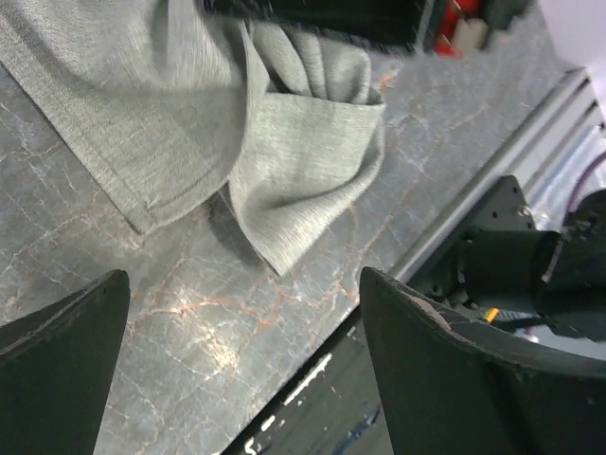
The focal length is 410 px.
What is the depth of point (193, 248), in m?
0.234
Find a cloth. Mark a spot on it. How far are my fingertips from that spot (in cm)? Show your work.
Where the fingertips would meet: pixel (242, 280), depth ≈ 14.9 cm
Cloth: pixel (195, 103), depth ≈ 23.1 cm
Forward = object depth − fingertip depth = 23.1 − 14.9 = 8.2 cm
Right of the fingertips ≈ -2.8 cm
Down from the fingertips ≈ -8.9 cm
Total distance = √(forward² + right² + down²) = √(8.2² + (-2.8)² + (-8.9)²) = 12.4 cm
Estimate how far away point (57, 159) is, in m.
0.200
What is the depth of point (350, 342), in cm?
28.7
